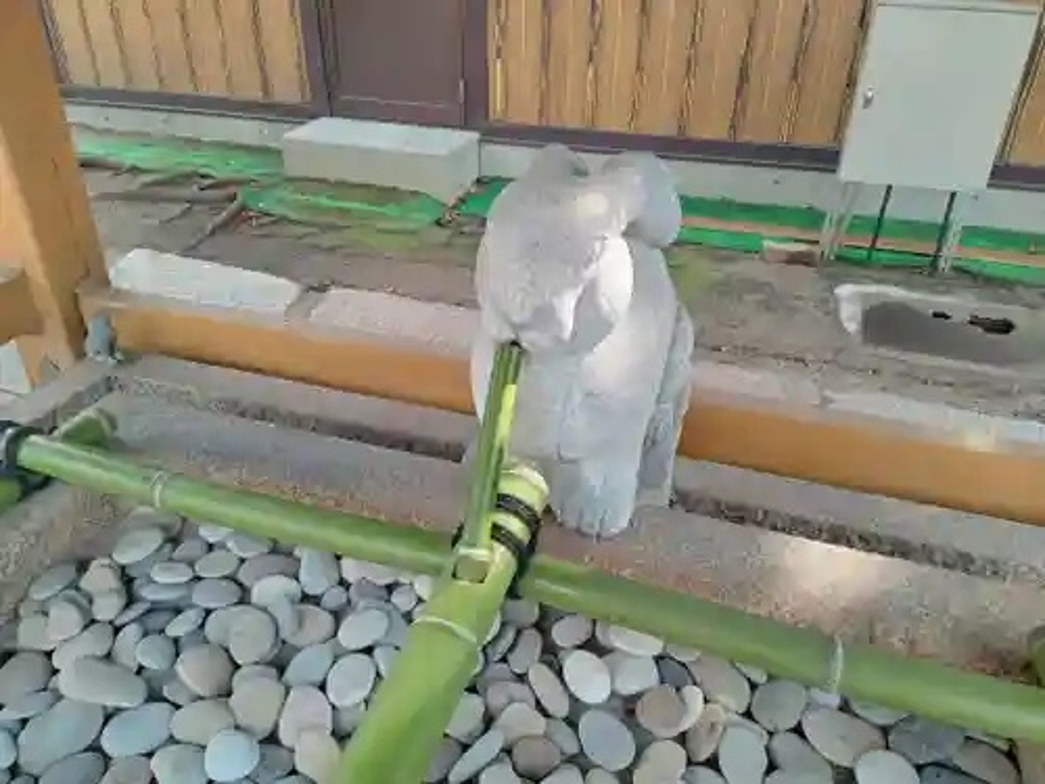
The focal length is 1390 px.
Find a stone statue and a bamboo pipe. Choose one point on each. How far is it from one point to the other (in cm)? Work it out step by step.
Stone statue: at (588, 329), depth ≈ 166.6 cm
Bamboo pipe: at (490, 463), depth ≈ 169.7 cm
Offset across the image ≈ 20.1 cm
Depth offset = 169.7 − 166.6 = 3.1 cm
Straight-line distance = √(offset across the image² + depth offset²) = √(20.1² + 3.1²) = 20.3 cm
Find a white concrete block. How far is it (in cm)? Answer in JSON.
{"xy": [383, 155], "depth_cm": 360.1}
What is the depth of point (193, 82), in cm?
399.6
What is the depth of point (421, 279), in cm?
308.9
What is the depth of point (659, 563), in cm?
189.2
